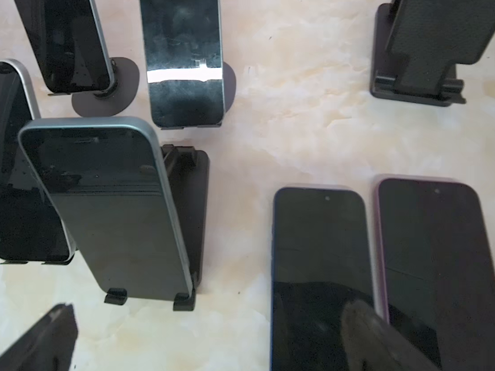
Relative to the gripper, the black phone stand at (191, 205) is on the left.
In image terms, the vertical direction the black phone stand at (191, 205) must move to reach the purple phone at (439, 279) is down.
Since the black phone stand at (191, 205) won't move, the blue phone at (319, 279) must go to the left in the image to meet it.
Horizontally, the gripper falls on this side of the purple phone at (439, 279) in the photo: left
